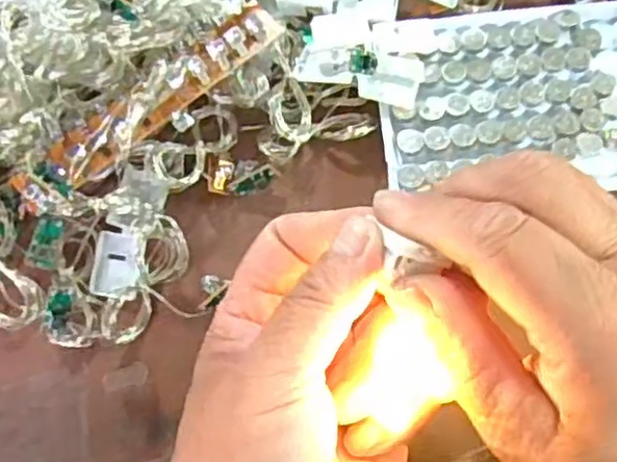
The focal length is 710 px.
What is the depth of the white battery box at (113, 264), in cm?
30.1
